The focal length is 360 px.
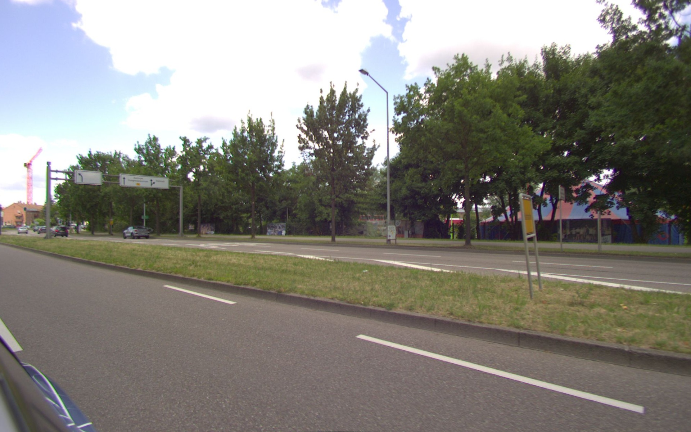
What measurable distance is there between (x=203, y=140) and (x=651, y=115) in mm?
36945

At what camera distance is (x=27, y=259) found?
580 inches

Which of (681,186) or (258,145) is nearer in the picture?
(681,186)

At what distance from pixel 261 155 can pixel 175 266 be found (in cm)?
2277

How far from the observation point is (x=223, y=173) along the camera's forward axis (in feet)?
109

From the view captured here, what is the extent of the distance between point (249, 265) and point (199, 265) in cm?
129

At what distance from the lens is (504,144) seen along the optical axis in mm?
17075

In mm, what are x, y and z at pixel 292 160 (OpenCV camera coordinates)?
(-5460, -6052, 41283)

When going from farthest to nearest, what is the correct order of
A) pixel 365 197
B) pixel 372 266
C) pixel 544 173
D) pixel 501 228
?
pixel 365 197
pixel 501 228
pixel 544 173
pixel 372 266

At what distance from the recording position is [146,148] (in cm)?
4575

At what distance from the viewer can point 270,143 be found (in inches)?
1223

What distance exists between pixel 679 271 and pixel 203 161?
36483 mm

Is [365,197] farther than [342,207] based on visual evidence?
Yes

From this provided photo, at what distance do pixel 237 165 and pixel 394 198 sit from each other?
15332 millimetres

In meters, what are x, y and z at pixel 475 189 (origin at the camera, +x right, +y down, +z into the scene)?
(10.89, -1.96, 28.86)

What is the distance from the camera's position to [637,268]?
1030 centimetres

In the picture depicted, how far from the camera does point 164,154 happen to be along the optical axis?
4453cm

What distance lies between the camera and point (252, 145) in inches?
1299

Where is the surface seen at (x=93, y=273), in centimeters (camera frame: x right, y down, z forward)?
(-676, 157, 984)

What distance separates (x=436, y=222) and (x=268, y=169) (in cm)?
1668

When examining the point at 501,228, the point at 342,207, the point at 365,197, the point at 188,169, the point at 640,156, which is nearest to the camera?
the point at 640,156

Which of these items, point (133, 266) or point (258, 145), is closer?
point (133, 266)

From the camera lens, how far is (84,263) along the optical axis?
490 inches
